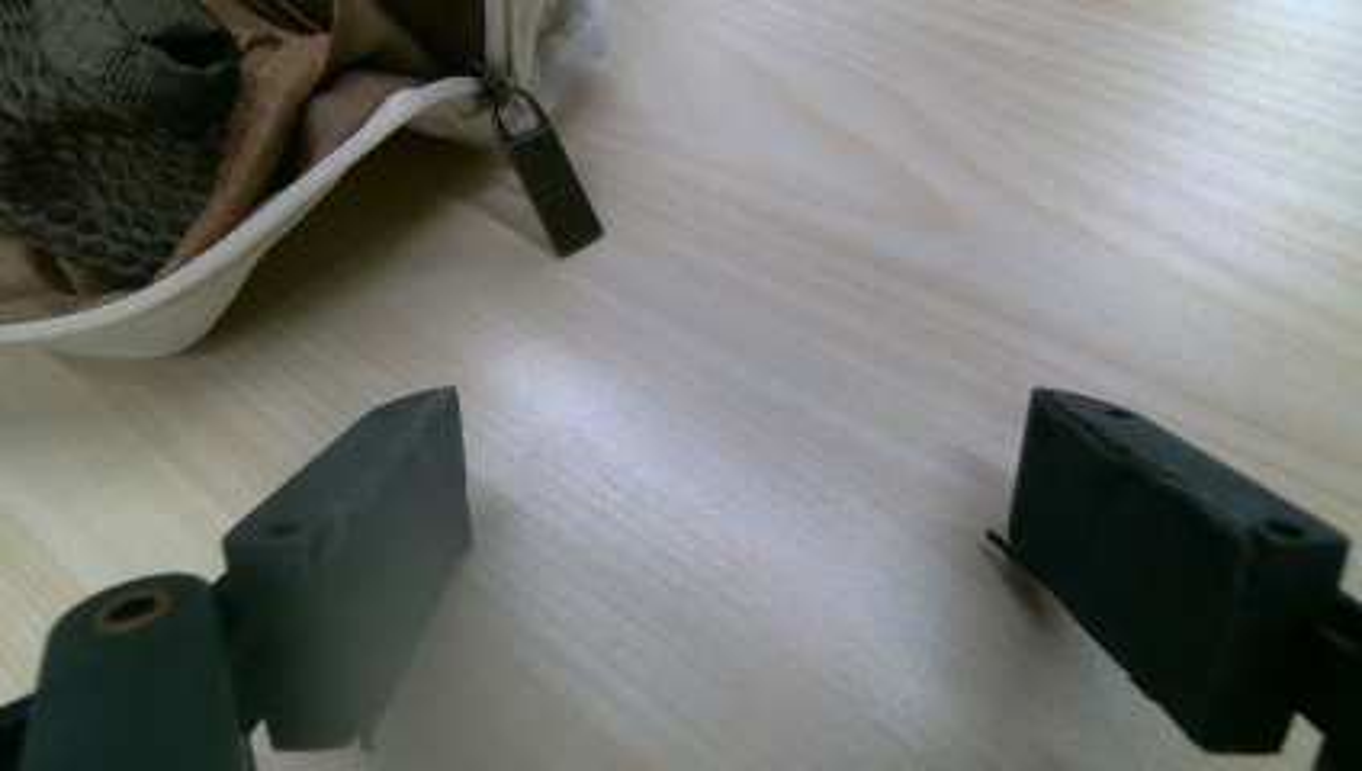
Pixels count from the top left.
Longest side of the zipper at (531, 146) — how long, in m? 0.034 meters
